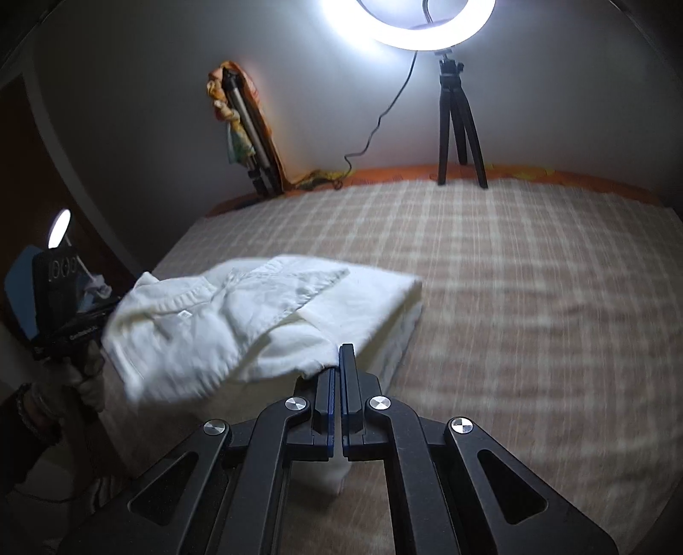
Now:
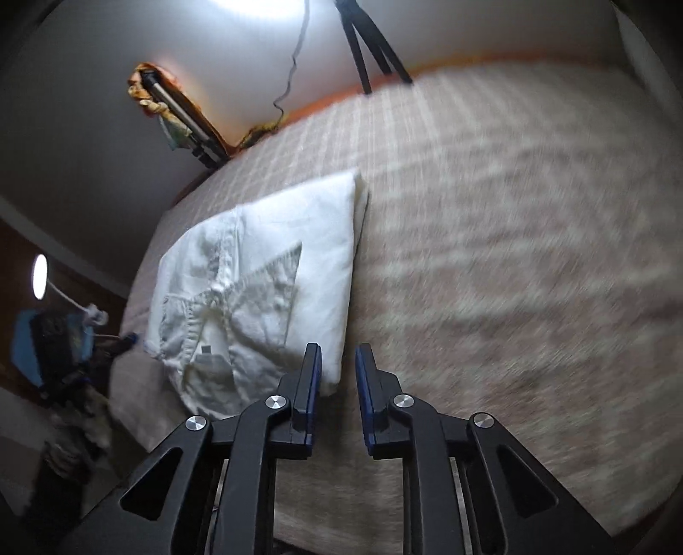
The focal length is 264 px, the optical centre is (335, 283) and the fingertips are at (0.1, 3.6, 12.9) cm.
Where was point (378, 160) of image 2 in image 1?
[439, 271]
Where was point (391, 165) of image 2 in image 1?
[450, 283]
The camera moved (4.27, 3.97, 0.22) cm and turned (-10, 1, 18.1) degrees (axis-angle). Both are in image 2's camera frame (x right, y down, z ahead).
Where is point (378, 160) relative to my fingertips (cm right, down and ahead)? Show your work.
Same point in image 1: (439, 271)
Lens distortion: small
Corrected for the turn = (439, 271) rotated by (10, -1, -18.1) degrees = (421, 193)
Disparity in x = 421 - 378 = 43 px
Pixels from centre = 421 - 335 = 86 px
Depth = (focal length * move right - pixels from centre * move ahead) / disparity = (264 * 4.27 - 86 * 0.22) / 43 = (1127.28 - 18.92) / 43 = 1108.36 / 43 = 25.8 cm
Right of the camera ≈ 4.6 cm
Down from the camera ≈ -13.2 cm
From the fingertips = (right, down, depth) - fingertips = (4.6, -13.2, 25.8) - (0.1, 3.6, 12.9) = (4.5, -16.8, 12.9) cm
Between the fingers? no
